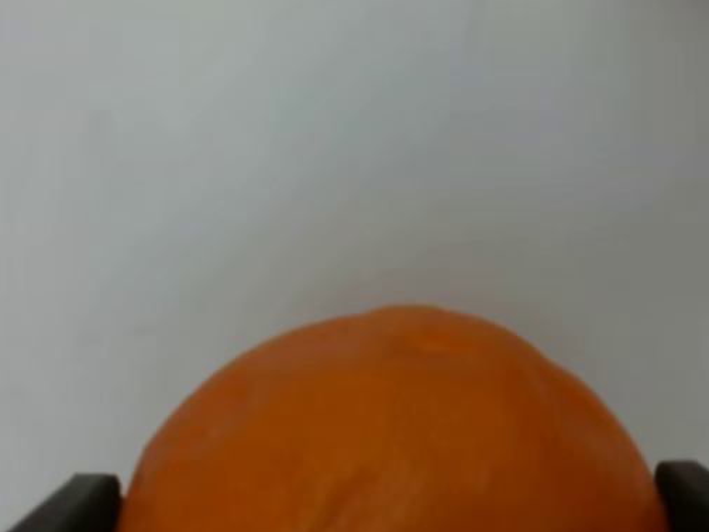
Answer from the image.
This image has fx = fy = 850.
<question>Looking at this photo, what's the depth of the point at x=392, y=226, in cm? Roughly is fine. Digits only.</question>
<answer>17</answer>
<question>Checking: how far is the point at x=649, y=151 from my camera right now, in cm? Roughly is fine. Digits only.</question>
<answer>16</answer>
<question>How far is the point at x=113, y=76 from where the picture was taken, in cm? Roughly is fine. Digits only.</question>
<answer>16</answer>
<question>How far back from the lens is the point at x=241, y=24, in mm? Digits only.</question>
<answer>156</answer>
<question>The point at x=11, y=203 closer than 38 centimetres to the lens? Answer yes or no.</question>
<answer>Yes</answer>
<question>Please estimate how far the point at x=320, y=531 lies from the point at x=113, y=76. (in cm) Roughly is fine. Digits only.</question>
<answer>10</answer>
